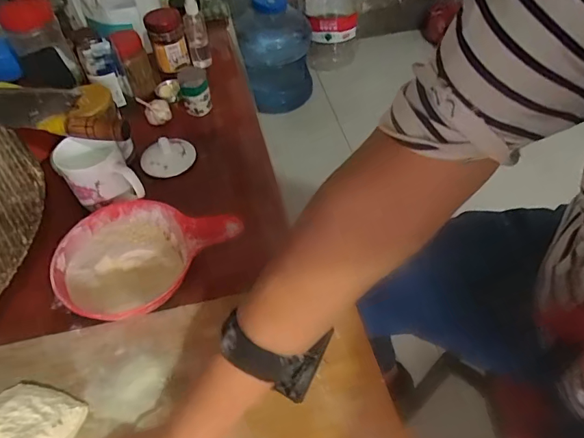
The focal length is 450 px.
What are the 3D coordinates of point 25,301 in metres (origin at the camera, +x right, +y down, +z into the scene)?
(-0.333, 0.103, 0.552)

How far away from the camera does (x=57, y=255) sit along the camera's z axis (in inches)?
20.75

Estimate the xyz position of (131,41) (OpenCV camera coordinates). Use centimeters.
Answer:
(-27.3, -30.2, 75.3)

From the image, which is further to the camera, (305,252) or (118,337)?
(118,337)

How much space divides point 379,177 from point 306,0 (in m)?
1.497

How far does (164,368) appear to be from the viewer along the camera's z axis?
472 mm

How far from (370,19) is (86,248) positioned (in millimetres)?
1486

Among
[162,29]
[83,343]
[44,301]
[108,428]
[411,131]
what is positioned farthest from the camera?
[162,29]

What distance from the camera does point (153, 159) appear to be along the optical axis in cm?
69.2

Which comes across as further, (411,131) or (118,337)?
(118,337)

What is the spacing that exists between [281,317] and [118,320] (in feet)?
0.891

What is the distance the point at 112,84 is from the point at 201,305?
41.0 cm

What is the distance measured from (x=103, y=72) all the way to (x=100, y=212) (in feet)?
0.819

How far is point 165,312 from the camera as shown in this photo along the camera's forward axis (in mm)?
519

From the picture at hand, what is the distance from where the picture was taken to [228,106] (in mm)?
786

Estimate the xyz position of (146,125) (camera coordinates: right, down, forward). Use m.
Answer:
(-0.246, -0.158, 0.753)

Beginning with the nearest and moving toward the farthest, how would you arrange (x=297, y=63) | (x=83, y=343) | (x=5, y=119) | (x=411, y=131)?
1. (x=411, y=131)
2. (x=83, y=343)
3. (x=5, y=119)
4. (x=297, y=63)

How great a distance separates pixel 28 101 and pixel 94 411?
1.434ft

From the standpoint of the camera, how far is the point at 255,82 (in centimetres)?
140.9

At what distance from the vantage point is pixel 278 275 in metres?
0.306

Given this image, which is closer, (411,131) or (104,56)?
(411,131)

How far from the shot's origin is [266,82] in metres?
1.437

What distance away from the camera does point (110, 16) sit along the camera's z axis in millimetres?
750
